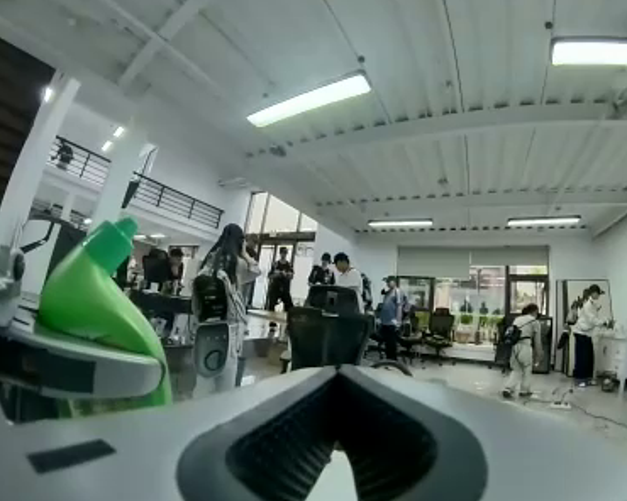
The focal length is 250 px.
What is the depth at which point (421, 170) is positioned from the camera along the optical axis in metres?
3.160

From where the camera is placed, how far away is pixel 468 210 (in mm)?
3754

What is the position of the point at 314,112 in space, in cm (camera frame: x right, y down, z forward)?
(-0.7, -143.3, 246.5)

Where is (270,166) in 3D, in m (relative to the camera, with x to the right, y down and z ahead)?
(-0.638, -1.216, 3.614)

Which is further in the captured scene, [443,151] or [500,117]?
[443,151]

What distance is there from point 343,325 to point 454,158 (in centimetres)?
252.9

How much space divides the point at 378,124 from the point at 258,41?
142.9 cm

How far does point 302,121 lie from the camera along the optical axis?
8.636 feet

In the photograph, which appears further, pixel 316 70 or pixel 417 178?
pixel 417 178

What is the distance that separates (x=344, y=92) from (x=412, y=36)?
2.143ft

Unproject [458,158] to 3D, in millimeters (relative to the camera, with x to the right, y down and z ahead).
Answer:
(1753, -1129, 2730)

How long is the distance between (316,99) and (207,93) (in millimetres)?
1306

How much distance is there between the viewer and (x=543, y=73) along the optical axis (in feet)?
4.272

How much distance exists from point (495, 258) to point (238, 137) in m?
5.236

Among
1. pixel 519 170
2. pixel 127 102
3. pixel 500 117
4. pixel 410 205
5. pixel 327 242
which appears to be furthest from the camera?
pixel 327 242

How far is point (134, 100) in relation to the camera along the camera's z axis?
7.192ft

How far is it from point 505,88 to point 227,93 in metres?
2.555

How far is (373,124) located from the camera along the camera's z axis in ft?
8.192

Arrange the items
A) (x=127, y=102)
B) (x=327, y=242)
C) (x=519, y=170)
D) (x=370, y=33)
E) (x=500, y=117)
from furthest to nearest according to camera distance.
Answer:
(x=327, y=242) → (x=519, y=170) → (x=127, y=102) → (x=500, y=117) → (x=370, y=33)

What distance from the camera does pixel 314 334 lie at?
5.018 feet

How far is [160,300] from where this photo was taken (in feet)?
7.622

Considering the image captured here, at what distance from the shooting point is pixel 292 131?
2.854 m
